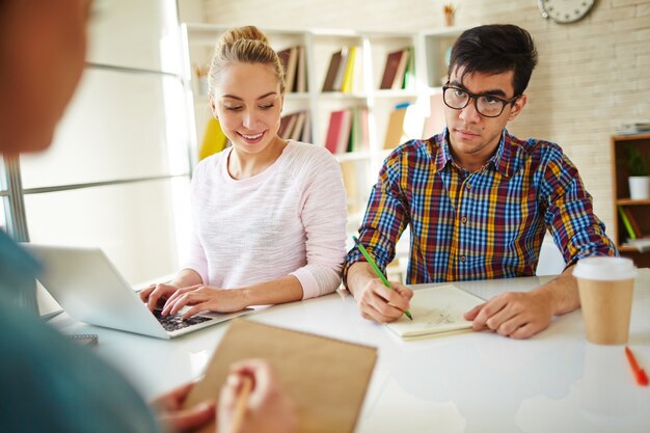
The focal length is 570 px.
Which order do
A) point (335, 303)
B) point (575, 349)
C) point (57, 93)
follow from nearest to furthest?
point (57, 93) < point (575, 349) < point (335, 303)

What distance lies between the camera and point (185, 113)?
426 cm

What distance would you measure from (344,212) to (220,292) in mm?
457

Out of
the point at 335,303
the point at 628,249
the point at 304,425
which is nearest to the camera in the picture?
the point at 304,425

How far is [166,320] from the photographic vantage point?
52.7 inches

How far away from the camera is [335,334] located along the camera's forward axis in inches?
47.9

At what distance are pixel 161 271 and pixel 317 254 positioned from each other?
3011mm

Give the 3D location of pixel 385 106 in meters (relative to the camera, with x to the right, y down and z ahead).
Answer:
(0.49, -0.89, 4.60)

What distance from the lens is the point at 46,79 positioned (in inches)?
16.0

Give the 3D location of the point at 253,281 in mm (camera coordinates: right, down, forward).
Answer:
(-208, 192, 1668)

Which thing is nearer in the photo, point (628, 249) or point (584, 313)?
point (584, 313)

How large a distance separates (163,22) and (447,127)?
341cm

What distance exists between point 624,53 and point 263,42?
3297 mm

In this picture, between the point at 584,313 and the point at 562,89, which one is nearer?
the point at 584,313

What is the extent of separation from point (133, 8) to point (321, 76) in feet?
5.27

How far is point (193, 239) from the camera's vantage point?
5.86 feet

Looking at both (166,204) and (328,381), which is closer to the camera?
(328,381)

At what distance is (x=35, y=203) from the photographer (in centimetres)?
332

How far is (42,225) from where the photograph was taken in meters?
3.36

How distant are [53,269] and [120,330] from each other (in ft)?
0.77

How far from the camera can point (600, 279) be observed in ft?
3.44

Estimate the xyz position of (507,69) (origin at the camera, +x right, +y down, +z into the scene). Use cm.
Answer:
(53, -43, 165)

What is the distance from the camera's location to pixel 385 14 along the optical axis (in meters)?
4.75
